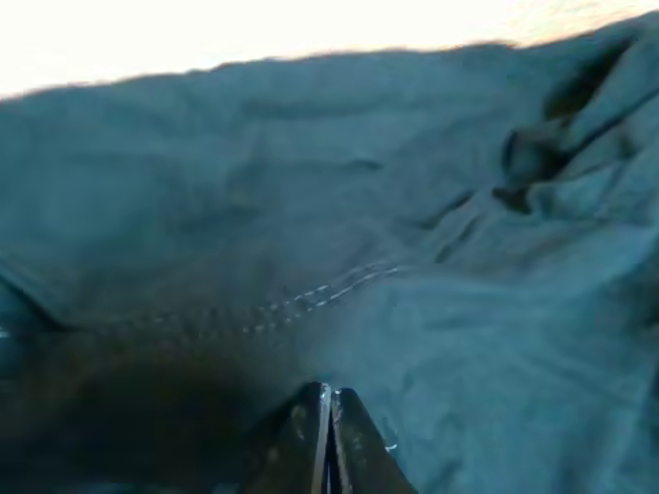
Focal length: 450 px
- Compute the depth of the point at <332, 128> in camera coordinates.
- Its depth is about 7.3 in.
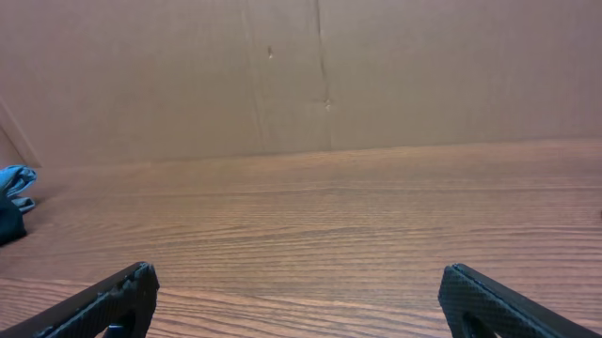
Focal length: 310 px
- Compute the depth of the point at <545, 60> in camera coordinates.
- Its depth is about 19.6 in.
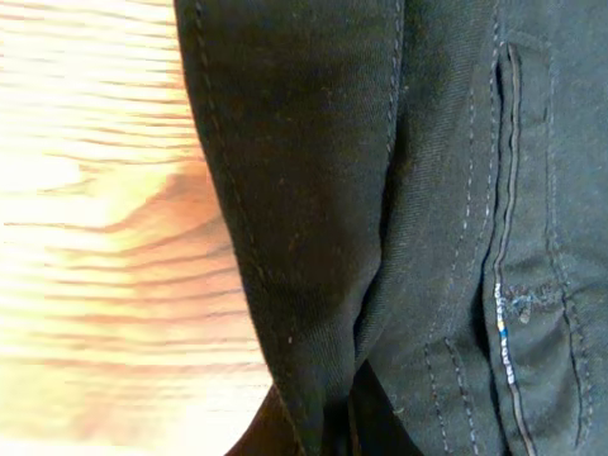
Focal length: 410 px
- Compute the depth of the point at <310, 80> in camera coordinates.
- Its depth is about 5.1 in.
